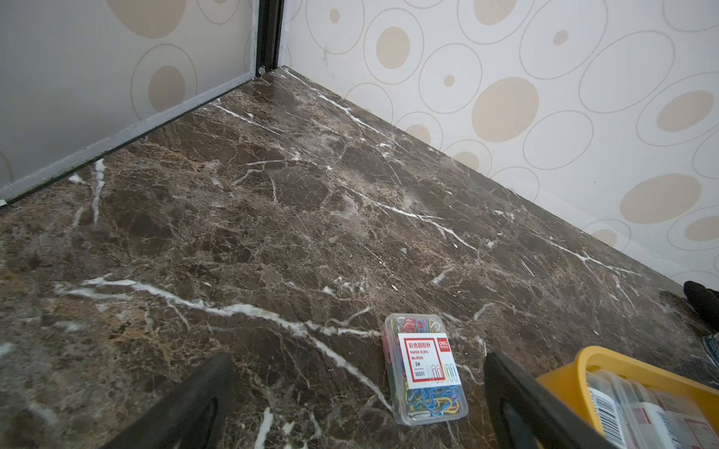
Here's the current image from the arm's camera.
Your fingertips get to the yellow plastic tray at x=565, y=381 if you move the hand 15.9 cm right, 9.8 cm down and 5.7 cm forward.
